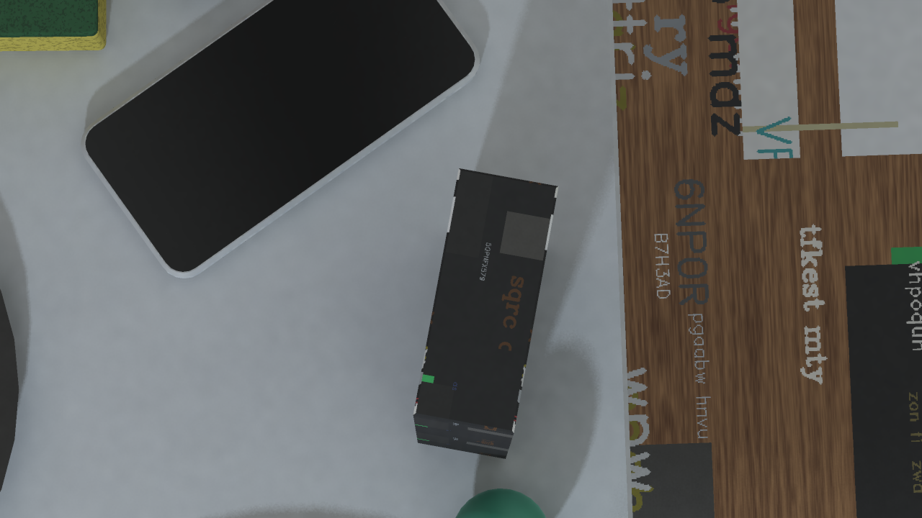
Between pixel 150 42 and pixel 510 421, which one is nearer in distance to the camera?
pixel 510 421

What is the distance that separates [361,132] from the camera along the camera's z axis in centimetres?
138.2

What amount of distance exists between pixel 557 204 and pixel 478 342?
0.195 meters

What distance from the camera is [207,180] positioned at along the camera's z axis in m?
1.379

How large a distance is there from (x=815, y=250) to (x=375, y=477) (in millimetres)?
765

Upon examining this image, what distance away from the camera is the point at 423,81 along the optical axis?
1.384 m

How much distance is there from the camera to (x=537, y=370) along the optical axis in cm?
137.9

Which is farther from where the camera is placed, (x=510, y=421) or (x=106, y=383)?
(x=106, y=383)

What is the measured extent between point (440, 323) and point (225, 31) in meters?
0.235

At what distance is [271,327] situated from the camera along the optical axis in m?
1.381

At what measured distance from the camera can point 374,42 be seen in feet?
4.546

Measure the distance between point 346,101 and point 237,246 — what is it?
7.4 centimetres

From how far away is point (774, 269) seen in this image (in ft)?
6.852

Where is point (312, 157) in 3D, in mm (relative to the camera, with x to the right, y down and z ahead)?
(-60, -41, 1380)

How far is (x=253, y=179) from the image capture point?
54.30 inches

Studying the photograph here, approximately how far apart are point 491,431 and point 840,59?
93.9 cm

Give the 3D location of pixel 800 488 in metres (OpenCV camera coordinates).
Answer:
(0.208, 0.141, 2.074)

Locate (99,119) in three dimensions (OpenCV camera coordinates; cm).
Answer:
(-14.8, -5.7, 138.3)

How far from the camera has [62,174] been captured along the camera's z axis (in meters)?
1.388

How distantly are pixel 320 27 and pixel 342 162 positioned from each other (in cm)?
5.6

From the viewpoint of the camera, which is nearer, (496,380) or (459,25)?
(496,380)
